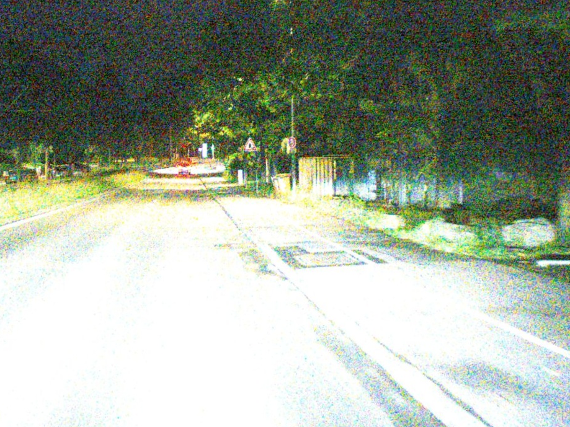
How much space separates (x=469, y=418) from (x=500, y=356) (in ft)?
6.03

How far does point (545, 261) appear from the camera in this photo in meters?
14.6

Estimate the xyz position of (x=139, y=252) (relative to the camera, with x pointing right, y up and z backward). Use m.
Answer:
(-2.68, -0.69, -18.42)

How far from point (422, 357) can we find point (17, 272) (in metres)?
8.16

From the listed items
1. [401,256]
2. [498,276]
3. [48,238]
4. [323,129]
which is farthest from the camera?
[323,129]

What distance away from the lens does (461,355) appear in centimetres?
802

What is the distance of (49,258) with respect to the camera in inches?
660

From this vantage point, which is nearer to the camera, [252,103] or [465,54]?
[465,54]

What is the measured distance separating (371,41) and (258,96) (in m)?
23.9

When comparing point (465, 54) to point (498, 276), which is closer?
point (498, 276)

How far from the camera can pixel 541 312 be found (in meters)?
10.2

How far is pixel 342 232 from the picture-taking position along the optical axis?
2219 centimetres

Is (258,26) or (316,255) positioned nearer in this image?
(316,255)

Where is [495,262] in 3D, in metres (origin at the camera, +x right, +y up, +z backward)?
(3.04, -0.67, -14.94)

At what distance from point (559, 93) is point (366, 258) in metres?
6.40

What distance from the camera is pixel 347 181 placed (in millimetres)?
36598

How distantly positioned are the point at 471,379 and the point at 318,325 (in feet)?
10.5

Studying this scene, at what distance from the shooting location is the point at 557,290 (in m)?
11.7

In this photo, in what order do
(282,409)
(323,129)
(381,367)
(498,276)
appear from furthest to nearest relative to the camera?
(323,129), (498,276), (381,367), (282,409)

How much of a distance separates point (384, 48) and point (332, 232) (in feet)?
24.1

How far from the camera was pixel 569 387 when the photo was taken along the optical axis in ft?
22.5

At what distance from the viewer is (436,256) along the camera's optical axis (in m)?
16.2

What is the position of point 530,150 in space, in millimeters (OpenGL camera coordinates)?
(7580, 1889, -31918)
